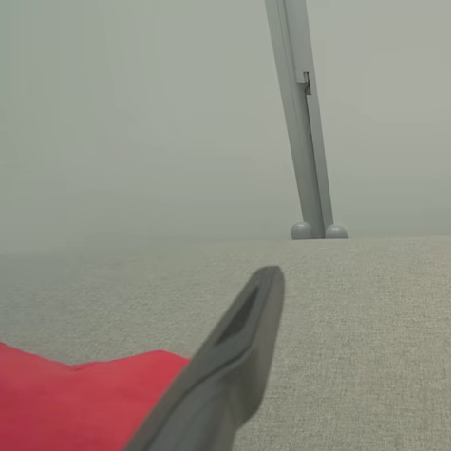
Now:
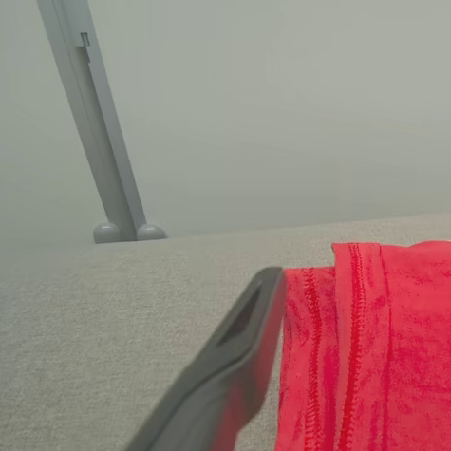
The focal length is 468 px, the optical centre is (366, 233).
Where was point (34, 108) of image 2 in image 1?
[261, 130]
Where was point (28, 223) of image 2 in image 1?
[244, 220]
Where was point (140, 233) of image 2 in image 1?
[328, 232]
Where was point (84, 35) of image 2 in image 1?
[306, 74]
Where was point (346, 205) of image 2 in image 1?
out of view
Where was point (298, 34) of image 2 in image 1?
out of view
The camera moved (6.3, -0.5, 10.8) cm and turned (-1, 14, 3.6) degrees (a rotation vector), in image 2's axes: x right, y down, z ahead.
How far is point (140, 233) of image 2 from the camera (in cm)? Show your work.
Same point in image 1: (328, 232)
Lens distortion: small
With the camera's turn undone = (328, 232) rotated by (1, -14, -3.6) degrees = (208, 230)
Parallax in x = 208 − 140 = 68 px
Pixels from centre = 208 − 366 = -158 px
Depth = (focal length × move right − pixels from centre × move ahead) ÷ parallax = (468 × 6.3 − (-158) × 10.8) ÷ 68 = (2948.4 − (-1706.4)) ÷ 68 = 4654.8 ÷ 68 = 68.5 cm
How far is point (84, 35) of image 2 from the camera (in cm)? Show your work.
Same point in image 1: (306, 74)
Lens distortion: small
With the camera's turn undone = (306, 74) rotated by (1, -14, -3.6) degrees = (171, 62)
Parallax in x = 171 − 84 = 87 px
Pixels from centre = 171 − 366 = -195 px
Depth = (focal length × move right − pixels from centre × move ahead) ÷ parallax = (468 × 6.3 − (-195) × 10.8) ÷ 87 = (2948.4 − (-2106)) ÷ 87 = 5054.4 ÷ 87 = 58.1 cm
